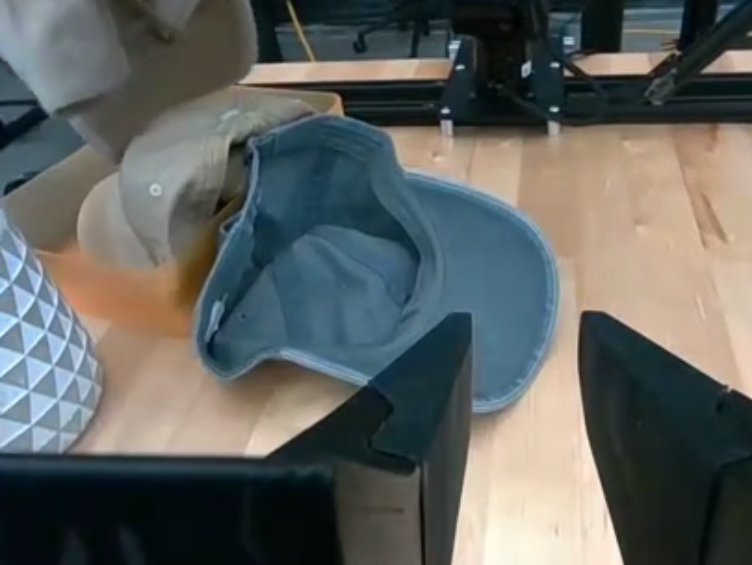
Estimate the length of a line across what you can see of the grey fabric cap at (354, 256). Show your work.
True size ≈ 21.0 cm
Edges: (223, 238), (558, 285)
Size in pixels = sqrt((558 - 223)^2 + (285 - 238)^2) = 338 px
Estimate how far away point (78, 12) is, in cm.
35.2
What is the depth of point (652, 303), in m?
0.406
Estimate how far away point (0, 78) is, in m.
3.248
